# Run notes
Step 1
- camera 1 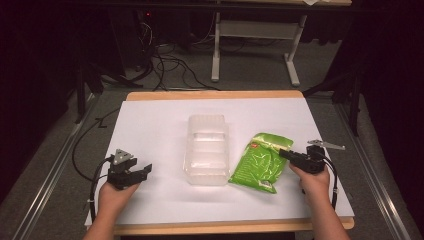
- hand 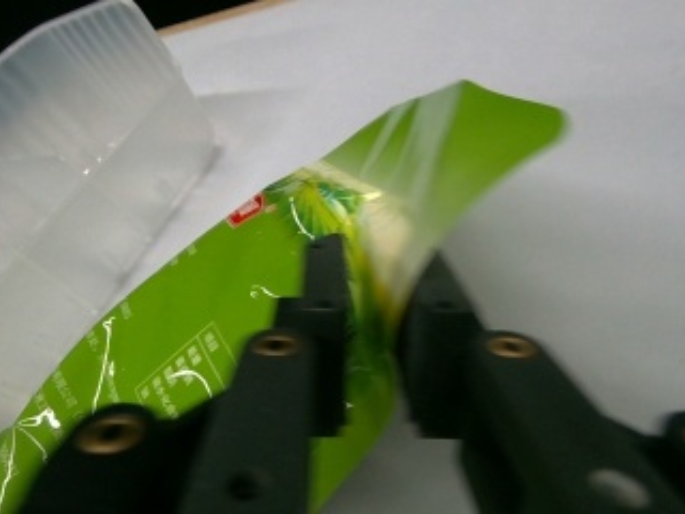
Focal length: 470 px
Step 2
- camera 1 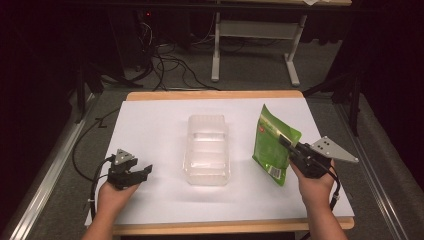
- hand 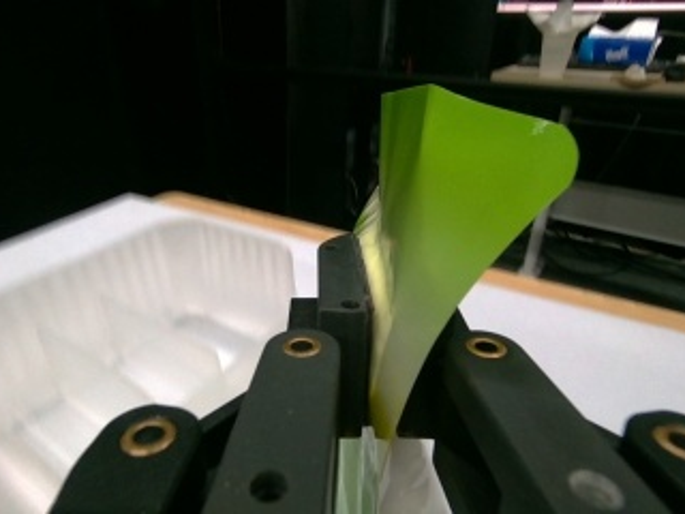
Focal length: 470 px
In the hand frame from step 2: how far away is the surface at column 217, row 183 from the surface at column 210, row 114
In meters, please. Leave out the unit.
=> 0.232
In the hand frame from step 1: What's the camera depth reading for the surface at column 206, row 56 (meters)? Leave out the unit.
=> 0.395
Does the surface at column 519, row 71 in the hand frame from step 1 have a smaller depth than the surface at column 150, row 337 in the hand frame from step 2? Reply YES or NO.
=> YES
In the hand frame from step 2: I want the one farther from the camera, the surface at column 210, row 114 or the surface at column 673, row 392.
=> surface at column 210, row 114
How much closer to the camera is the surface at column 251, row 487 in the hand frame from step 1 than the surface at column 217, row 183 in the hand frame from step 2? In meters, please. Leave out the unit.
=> 1.557
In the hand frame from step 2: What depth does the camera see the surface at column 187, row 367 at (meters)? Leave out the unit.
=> 0.328
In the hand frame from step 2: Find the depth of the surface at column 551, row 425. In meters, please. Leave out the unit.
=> 0.056
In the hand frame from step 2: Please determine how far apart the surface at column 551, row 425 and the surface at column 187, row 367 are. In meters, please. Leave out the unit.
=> 0.309
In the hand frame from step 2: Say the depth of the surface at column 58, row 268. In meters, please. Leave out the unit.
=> 0.319
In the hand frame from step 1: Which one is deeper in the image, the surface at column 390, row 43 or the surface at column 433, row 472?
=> surface at column 390, row 43
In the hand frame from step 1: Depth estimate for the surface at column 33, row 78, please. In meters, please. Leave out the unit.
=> 0.305
